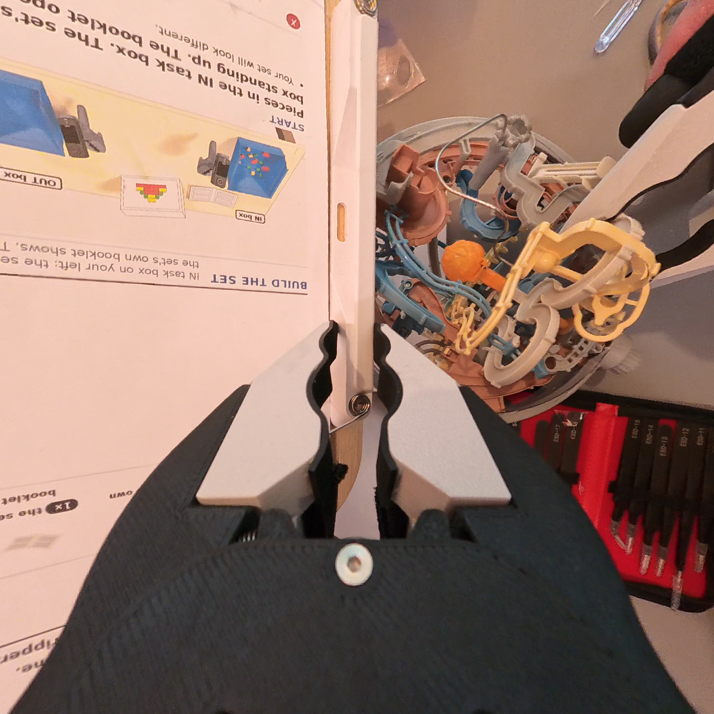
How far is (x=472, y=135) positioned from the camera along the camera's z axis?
0.602 feet

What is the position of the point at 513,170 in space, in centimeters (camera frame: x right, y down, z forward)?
(9.4, -11.2, 18.0)

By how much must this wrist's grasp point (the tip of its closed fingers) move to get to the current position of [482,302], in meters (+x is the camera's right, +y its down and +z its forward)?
(0.070, -0.015, 0.016)

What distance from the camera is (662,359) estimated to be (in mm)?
249

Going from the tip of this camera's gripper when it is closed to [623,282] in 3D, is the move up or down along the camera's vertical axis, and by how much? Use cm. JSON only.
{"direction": "up", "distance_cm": 2.1}

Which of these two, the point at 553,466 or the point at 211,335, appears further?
the point at 553,466

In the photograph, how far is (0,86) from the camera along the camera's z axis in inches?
3.92

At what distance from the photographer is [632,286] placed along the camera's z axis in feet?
0.483

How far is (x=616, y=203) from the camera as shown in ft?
0.473

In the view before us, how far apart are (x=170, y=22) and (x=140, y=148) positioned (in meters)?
0.053

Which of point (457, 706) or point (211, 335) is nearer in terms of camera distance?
point (457, 706)

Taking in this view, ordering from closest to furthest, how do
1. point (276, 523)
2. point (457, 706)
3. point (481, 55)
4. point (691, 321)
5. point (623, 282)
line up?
point (457, 706) < point (276, 523) < point (623, 282) < point (691, 321) < point (481, 55)

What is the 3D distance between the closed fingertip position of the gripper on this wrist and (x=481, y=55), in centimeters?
32.1

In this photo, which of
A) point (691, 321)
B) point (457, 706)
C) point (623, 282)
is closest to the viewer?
point (457, 706)

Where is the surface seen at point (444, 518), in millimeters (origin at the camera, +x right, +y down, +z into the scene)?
(17, 32, 59)

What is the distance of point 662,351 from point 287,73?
0.332 meters

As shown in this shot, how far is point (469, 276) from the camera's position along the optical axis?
192 mm

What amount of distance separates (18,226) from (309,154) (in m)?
0.115

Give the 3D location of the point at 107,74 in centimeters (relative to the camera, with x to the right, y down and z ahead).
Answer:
(-9.3, -10.5, 11.1)

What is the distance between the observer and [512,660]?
0.040 m

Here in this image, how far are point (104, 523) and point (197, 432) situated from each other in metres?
0.072

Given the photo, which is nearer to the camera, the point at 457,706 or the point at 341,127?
the point at 457,706

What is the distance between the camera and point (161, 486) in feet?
0.214

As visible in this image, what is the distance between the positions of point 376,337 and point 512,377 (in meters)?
0.082

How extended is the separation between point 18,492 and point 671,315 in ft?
1.333

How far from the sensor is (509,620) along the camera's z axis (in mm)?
43

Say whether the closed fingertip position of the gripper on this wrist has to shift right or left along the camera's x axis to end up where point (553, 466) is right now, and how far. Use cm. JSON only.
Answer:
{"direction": "right", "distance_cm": 17.6}
